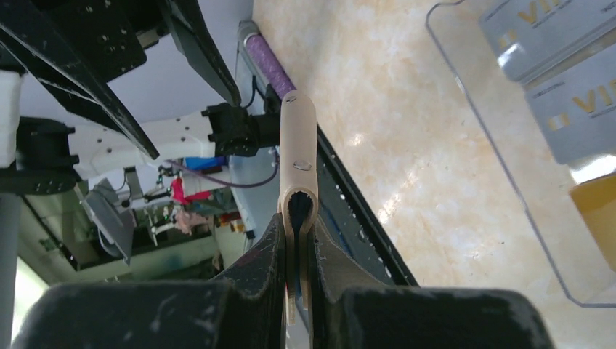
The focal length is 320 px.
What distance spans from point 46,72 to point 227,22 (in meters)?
0.618

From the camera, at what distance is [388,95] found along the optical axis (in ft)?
1.147

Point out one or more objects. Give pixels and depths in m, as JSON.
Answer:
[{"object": "yellow card", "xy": [598, 208], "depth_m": 0.184}]

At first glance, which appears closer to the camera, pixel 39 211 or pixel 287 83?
pixel 287 83

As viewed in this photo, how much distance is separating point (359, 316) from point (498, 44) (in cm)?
25.1

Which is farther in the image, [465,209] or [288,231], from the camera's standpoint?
[465,209]

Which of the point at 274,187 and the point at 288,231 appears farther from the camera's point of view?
the point at 274,187

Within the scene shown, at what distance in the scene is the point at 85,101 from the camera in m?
0.186

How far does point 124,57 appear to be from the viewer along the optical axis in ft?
0.666

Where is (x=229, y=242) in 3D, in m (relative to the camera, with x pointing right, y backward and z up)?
(-1.307, -5.239, -1.096)

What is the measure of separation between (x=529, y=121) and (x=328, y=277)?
225 mm

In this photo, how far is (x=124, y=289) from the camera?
0.109 feet

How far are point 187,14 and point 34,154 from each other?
37.8cm

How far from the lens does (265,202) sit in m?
0.816

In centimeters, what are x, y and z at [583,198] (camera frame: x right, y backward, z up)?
(16.8, -18.9, -1.3)

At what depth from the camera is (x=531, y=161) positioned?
231 mm

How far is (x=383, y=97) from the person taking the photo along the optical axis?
0.356m

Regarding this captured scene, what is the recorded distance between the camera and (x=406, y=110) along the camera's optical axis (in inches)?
13.01
